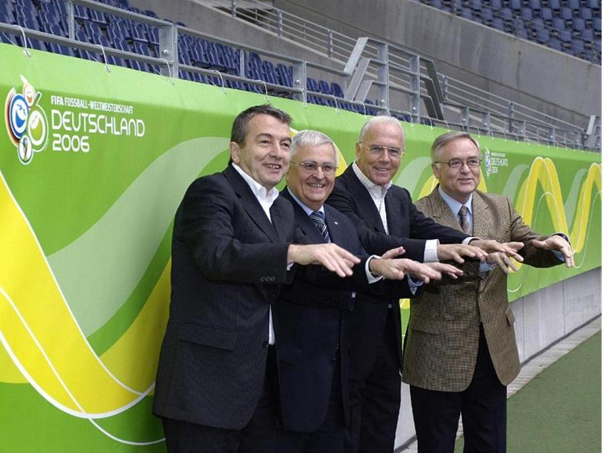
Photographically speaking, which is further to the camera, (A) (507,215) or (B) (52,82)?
(A) (507,215)

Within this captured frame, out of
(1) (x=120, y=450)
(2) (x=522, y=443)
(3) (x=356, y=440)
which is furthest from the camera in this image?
(2) (x=522, y=443)

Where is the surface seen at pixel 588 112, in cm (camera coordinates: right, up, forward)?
(545, 217, 1980)

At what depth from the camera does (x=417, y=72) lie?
25.6 ft

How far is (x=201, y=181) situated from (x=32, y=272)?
56 centimetres

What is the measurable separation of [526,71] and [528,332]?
1197cm

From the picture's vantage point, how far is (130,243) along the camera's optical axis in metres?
3.22

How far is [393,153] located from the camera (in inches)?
153

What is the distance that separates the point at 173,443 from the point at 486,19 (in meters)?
18.5

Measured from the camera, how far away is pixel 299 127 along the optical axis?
456 centimetres

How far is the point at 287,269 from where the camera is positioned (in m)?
2.92

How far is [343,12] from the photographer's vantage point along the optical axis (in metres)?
18.9

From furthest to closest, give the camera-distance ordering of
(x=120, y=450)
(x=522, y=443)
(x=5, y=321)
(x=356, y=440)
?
(x=522, y=443) > (x=356, y=440) > (x=120, y=450) > (x=5, y=321)

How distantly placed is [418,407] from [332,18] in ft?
50.3

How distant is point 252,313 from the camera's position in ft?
9.79

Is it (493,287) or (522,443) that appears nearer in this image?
(493,287)

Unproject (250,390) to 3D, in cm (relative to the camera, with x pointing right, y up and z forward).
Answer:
(-15, -47, 299)

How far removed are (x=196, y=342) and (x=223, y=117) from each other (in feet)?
3.80

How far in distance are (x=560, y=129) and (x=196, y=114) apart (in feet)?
31.7

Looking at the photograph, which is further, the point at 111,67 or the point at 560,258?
the point at 560,258

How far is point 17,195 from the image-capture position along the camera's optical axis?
103 inches

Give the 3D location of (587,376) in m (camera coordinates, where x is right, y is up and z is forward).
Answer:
(2.19, -1.15, 7.97)

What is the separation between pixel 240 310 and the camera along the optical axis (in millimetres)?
2956
